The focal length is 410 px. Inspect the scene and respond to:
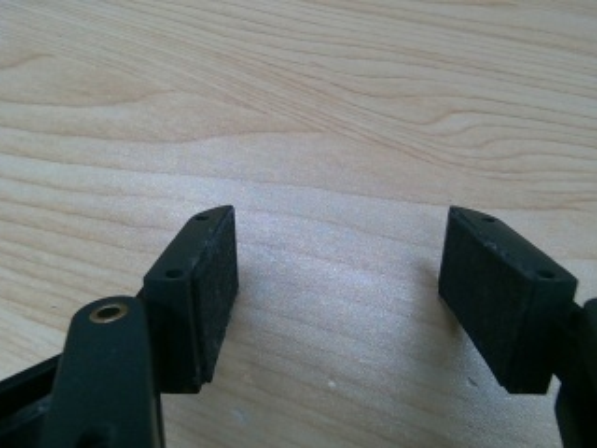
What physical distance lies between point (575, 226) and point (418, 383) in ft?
0.22

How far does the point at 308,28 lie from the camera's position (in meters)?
0.16

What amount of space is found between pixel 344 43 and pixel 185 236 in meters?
0.11

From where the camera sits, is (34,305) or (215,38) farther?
(215,38)

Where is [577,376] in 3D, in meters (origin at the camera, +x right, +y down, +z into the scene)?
(0.045, 0.024, 0.063)

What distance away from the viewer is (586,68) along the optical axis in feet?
0.49

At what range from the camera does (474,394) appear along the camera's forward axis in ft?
0.32

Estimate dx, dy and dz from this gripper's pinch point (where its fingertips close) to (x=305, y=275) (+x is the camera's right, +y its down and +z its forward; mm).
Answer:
(-9, 8, 1)

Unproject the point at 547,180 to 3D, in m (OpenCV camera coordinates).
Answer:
(0.079, -0.014, 0.126)

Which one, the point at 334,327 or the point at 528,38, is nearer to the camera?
the point at 334,327

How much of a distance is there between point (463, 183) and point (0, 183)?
14.5cm

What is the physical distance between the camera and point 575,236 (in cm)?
11.7

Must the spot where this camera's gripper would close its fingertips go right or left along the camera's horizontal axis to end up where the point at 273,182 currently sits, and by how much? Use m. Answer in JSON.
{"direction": "left", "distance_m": 0.019}

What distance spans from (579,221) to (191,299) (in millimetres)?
115

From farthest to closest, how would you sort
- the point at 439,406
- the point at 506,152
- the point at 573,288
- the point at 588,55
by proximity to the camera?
the point at 588,55, the point at 506,152, the point at 439,406, the point at 573,288

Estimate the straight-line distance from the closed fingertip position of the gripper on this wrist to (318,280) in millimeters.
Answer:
11

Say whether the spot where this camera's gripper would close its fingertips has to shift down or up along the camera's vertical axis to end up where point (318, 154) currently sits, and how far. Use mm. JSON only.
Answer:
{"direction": "up", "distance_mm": 29}

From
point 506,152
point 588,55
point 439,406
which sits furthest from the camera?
point 588,55

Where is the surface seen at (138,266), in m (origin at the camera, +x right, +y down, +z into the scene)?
(-0.045, 0.012, 0.115)

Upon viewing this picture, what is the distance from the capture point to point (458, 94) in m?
0.14

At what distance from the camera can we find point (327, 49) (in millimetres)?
155

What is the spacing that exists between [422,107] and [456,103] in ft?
0.04

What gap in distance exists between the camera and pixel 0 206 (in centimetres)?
12.5

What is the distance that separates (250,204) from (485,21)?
125 millimetres

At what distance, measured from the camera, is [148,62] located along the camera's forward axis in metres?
0.15

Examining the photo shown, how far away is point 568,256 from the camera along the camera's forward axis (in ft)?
0.37

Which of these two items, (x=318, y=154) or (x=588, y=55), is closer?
(x=318, y=154)
